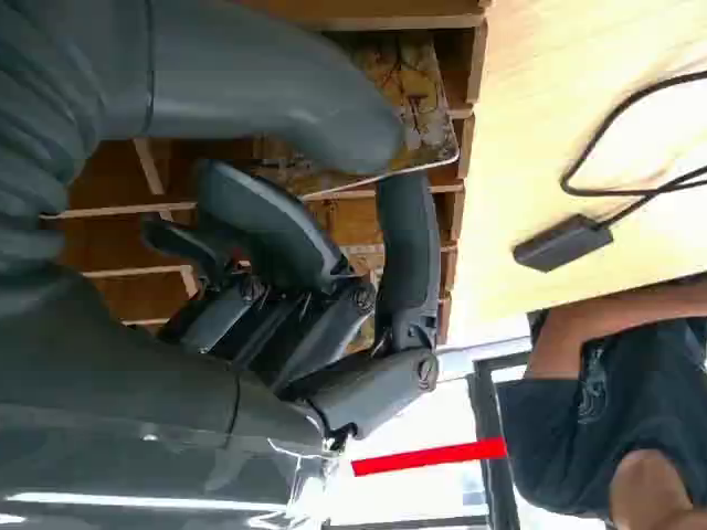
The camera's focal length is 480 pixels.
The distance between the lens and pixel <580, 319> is 741 mm.
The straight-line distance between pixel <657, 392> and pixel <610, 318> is 122 mm.
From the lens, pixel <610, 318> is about 725 mm away.
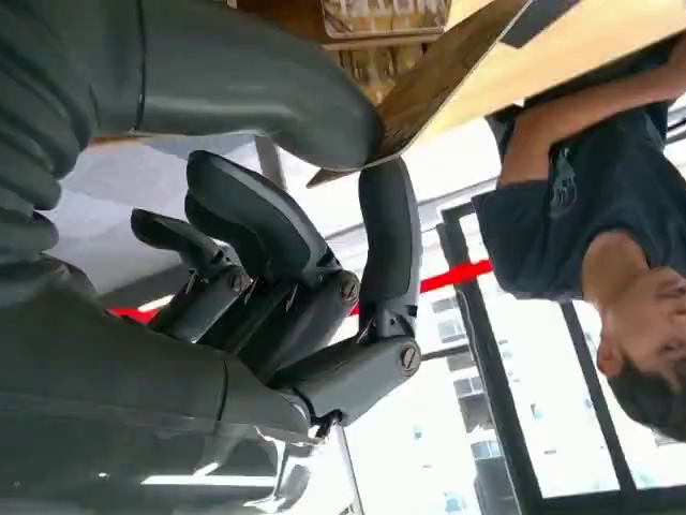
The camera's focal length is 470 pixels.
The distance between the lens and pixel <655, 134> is 778 mm.
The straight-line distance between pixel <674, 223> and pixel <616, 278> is 135 mm.
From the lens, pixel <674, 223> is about 695 mm away.
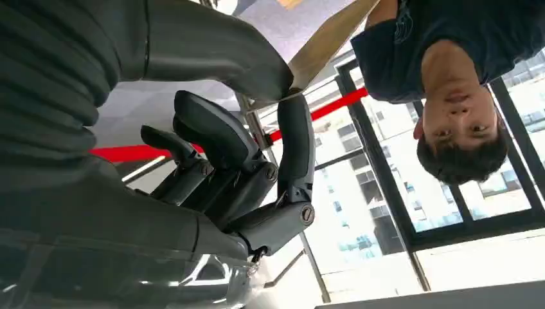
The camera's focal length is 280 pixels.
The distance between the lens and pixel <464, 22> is 588 mm.
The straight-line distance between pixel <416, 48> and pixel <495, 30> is 150 mm.
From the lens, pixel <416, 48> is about 644 mm away.
